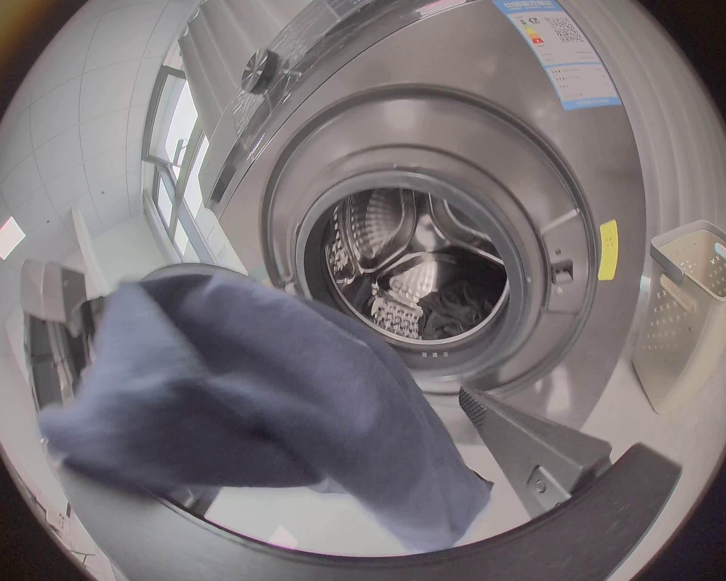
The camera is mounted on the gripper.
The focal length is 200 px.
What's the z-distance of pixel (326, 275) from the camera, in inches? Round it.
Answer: 14
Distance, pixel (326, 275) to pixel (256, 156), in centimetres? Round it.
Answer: 22
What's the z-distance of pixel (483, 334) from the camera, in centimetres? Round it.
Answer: 27
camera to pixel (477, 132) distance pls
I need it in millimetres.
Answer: 114
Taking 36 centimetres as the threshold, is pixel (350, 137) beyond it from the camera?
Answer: no
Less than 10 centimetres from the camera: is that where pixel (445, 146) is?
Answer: no
